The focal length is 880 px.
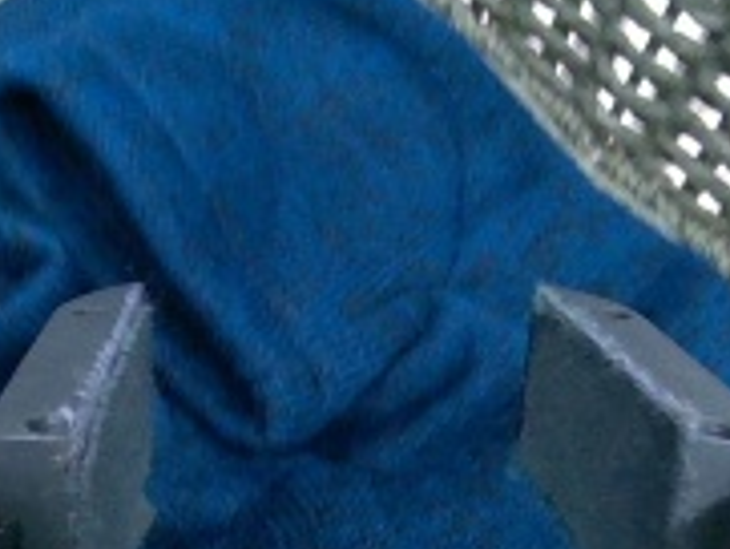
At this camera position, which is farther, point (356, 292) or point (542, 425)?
point (356, 292)

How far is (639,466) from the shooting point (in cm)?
8.2

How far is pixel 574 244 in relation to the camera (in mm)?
182

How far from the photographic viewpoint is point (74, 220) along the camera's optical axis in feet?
0.483

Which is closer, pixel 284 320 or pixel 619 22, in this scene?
pixel 284 320

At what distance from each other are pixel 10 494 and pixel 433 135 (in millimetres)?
134

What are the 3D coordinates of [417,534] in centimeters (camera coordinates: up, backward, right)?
(-4.0, -13.3, 0.8)

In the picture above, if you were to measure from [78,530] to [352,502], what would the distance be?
67 mm

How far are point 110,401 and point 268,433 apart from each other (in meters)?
0.067

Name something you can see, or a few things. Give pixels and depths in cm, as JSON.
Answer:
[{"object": "garment", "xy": [276, 195], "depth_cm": 16.7}]

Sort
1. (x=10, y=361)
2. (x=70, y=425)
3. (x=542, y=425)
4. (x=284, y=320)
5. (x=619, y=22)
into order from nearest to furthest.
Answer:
(x=70, y=425)
(x=542, y=425)
(x=10, y=361)
(x=284, y=320)
(x=619, y=22)

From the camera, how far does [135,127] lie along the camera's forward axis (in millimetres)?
147

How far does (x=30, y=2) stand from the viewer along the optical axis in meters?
0.194

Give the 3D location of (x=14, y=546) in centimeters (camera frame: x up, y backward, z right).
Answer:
(-2.2, -6.7, -2.8)

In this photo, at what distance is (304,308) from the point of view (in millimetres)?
159

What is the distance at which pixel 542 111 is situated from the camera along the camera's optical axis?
0.220 m

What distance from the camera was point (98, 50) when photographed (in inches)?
5.93
